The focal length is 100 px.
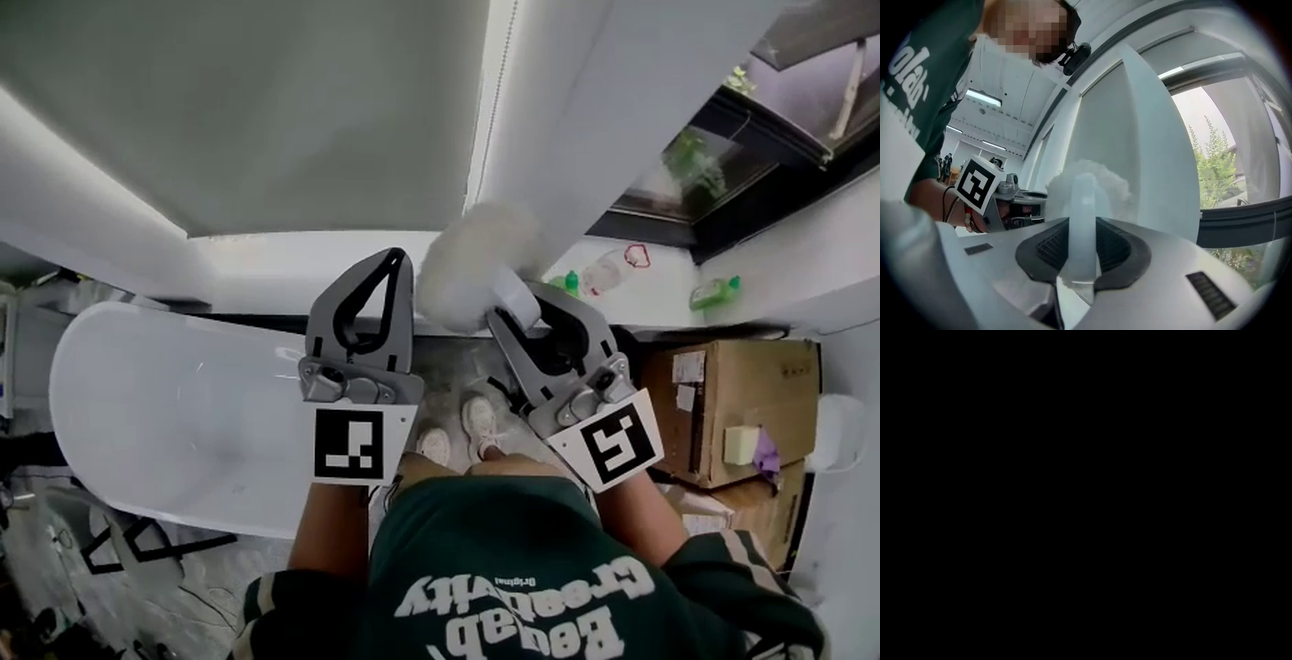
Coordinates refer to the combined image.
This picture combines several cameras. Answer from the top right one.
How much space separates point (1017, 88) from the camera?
1.364 m

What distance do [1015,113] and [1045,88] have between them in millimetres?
1204

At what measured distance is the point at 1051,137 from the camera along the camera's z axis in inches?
40.27

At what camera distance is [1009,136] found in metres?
3.105

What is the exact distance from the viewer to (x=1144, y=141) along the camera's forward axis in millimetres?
343

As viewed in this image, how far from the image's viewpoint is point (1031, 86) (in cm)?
135.1

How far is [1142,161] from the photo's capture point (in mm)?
329

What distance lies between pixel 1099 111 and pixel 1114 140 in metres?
0.375

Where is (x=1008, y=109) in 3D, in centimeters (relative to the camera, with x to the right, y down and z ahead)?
(-191.5, -142.8, 185.6)

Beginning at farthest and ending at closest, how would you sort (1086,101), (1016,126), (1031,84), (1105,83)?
(1016,126)
(1031,84)
(1086,101)
(1105,83)

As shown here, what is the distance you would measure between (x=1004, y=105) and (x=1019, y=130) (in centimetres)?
102.9

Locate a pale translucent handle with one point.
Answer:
(1082, 219)

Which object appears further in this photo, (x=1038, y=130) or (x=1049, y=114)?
(x=1038, y=130)

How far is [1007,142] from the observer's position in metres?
3.371

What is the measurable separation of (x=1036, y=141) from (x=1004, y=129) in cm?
138.1

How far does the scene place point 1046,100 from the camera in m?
1.678

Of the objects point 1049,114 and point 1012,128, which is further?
point 1012,128

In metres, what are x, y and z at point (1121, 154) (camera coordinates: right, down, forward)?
(0.162, -0.054, 0.421)
